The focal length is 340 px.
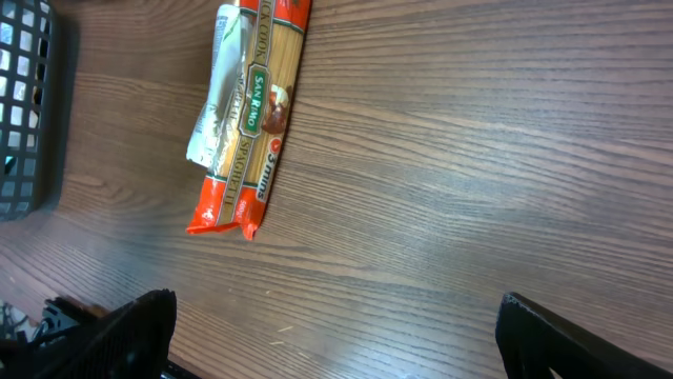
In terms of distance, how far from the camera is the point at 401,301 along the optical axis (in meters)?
0.342

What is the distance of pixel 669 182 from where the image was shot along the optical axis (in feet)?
0.873

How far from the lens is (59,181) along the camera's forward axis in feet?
1.867

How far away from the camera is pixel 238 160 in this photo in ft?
1.175

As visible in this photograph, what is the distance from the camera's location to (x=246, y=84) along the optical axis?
35.2cm

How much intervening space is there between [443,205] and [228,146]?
0.737ft

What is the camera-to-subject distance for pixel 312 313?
1.240 feet

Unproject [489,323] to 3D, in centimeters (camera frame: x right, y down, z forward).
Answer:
(14.3, 12.4, 31.0)

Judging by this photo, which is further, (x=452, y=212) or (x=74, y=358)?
(x=452, y=212)

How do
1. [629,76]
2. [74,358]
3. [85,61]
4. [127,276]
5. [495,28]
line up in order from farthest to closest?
[85,61] > [127,276] > [495,28] > [629,76] > [74,358]

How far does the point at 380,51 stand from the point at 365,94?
1.88 inches

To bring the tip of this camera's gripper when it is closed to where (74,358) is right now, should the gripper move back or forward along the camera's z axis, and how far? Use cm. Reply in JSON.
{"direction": "back", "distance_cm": 3.4}

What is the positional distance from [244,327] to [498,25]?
1.401ft

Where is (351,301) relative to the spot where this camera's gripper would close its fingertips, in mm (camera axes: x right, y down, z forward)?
(20, 86, 267)

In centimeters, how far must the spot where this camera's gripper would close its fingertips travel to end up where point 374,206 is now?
26.6

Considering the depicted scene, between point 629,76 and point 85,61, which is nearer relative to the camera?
point 629,76

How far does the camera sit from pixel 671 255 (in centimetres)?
26.3

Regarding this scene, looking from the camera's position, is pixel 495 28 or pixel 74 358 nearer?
pixel 74 358

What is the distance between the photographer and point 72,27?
0.575 m

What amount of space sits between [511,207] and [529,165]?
0.041 m

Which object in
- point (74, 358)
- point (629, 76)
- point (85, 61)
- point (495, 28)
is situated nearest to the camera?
point (74, 358)

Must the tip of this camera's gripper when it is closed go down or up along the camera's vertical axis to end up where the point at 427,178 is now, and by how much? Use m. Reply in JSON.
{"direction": "up", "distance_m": 0.044}

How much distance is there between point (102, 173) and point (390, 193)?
1.490 ft

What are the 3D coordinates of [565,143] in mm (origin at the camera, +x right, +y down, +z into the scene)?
(202, -38, 294)

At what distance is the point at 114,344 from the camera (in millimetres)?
71

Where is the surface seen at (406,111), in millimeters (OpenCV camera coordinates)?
(75, -79, 349)

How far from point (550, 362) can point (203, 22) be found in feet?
1.705
